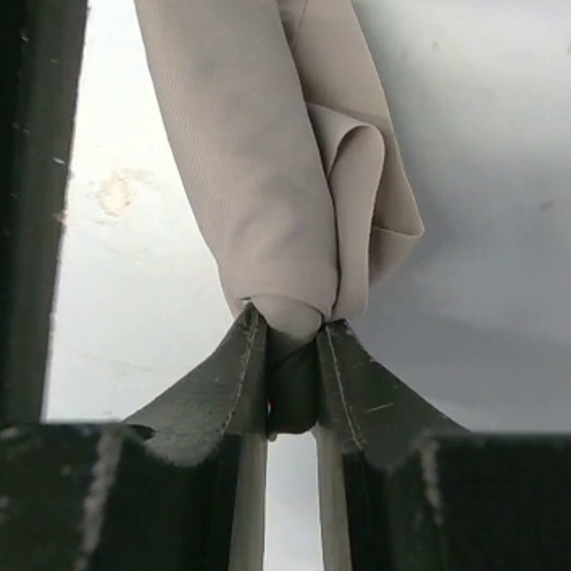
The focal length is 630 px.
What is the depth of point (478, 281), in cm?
16.8
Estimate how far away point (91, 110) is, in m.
0.186
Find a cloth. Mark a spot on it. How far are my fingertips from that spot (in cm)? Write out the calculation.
Where the fingertips would meet: at (292, 318), depth ≈ 14.9 cm
Cloth: at (263, 71), depth ≈ 13.4 cm
Ahead = object depth - fingertip depth = 13.4 - 14.9 = -1.5 cm
Right of the fingertips ≈ -0.6 cm
Down from the fingertips ≈ -5.4 cm
Total distance = √(ahead² + right² + down²) = √((-1.5)² + (-0.6)² + (-5.4)²) = 5.6 cm
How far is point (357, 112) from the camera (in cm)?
14.7
